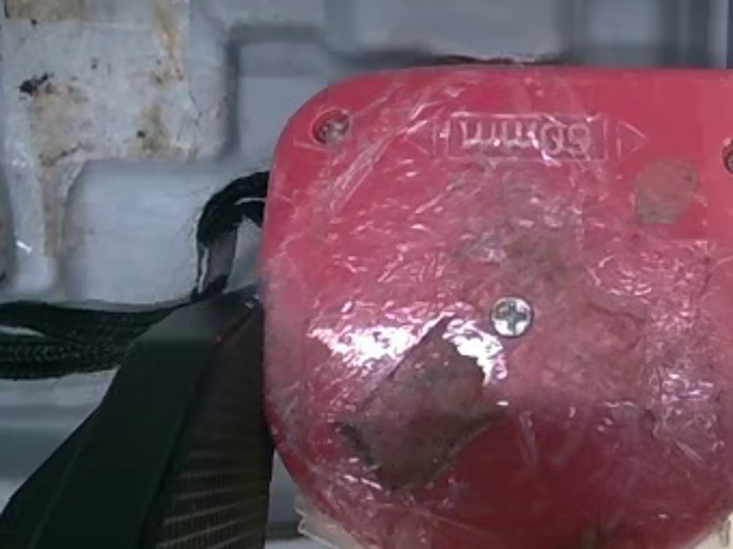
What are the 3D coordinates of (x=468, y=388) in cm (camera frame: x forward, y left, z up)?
(8.4, -1.0, -1.1)

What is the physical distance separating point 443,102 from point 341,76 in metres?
0.026

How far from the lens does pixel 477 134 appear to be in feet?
0.291

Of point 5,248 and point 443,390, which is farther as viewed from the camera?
point 5,248

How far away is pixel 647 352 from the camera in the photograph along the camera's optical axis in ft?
0.271

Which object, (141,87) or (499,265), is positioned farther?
(141,87)

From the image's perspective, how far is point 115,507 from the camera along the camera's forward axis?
64 mm

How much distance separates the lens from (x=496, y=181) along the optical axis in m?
0.087

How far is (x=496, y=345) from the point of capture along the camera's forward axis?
0.084 metres

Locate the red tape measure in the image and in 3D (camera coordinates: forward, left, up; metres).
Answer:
(522, 246), at (0.085, -0.016, 0.003)

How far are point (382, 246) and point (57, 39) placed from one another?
58mm

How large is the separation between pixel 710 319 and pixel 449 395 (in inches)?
1.07

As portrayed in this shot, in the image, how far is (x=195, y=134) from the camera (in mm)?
116

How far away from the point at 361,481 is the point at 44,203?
6.1cm

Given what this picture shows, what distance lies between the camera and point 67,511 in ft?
0.212

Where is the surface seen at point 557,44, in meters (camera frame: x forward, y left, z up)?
(0.108, -0.025, 0.030)

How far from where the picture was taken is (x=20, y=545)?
63mm
